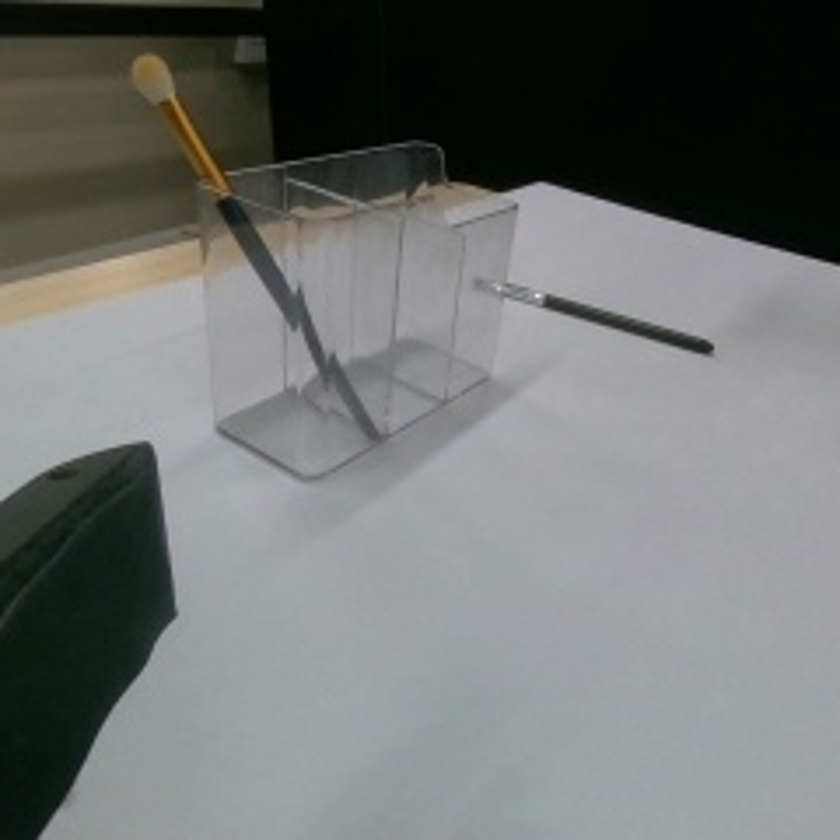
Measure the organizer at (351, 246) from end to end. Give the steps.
True size ~ 12.3 cm
Opposite edges: (352, 152), (376, 441)
Size in the image = sqrt((376 - 352)**2 + (441 - 152)**2) = 290 px
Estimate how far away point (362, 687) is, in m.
0.210
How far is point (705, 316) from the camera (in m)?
0.475
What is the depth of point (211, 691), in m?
0.203
